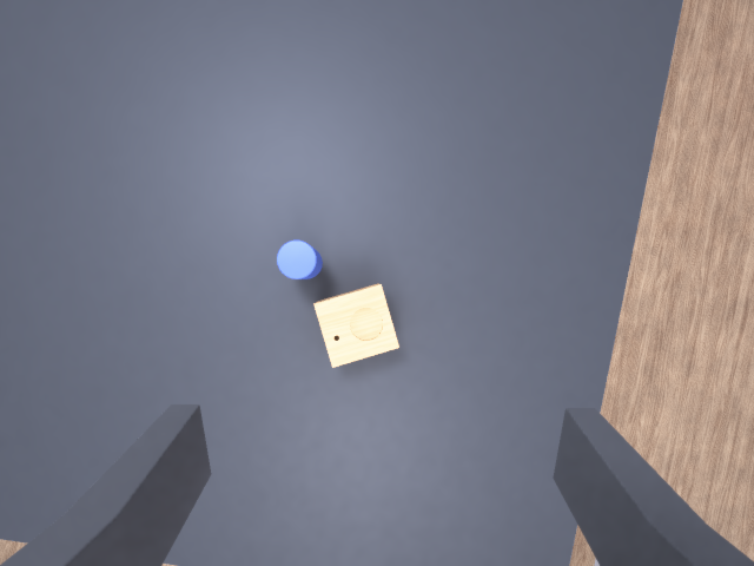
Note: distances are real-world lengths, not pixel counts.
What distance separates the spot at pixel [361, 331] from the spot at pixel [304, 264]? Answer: 9 centimetres
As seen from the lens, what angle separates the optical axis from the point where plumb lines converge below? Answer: 4°
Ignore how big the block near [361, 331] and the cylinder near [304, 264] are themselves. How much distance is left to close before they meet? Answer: 3 centimetres
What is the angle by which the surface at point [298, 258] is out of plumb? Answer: 90°
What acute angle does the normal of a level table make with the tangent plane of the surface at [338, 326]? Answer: 90°
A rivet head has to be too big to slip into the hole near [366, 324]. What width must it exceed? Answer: 3 centimetres
